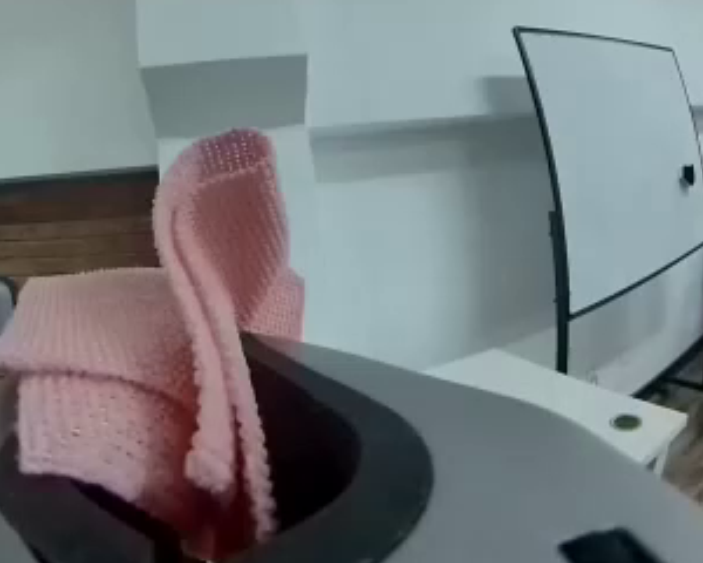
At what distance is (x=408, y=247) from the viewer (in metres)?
1.20

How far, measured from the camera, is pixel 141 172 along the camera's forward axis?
86.5 cm

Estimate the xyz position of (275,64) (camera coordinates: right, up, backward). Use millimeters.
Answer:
(-150, 476, -672)

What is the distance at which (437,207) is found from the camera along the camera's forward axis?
47.77 inches

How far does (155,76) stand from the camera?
585mm

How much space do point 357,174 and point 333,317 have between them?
0.45m

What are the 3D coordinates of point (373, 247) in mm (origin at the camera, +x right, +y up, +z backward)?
(71, 104, -1154)

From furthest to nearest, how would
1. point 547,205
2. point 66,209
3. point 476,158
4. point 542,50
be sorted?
point 547,205
point 476,158
point 542,50
point 66,209

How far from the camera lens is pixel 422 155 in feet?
3.84

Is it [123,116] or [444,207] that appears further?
[444,207]

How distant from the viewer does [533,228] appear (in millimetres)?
1377

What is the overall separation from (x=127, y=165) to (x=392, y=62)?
824mm

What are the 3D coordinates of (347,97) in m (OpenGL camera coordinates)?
(0.012, 0.496, -0.897)

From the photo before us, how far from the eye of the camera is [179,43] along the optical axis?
572 millimetres

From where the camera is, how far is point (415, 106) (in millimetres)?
975

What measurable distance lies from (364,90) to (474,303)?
2.700ft

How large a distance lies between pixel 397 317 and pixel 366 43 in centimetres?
86.0

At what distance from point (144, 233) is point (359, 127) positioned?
0.72 meters

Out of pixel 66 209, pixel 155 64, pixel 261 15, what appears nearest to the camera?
pixel 155 64

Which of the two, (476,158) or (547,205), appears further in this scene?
(547,205)

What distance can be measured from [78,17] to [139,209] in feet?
2.05

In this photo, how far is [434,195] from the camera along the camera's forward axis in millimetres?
1205

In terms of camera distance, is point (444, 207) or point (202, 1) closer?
point (202, 1)
